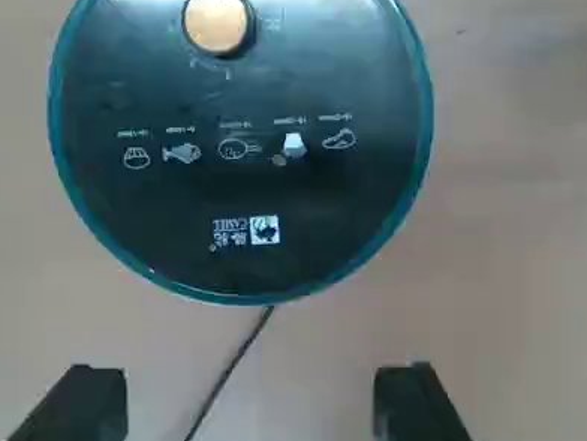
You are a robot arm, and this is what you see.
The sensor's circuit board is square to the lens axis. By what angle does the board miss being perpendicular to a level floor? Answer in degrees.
74
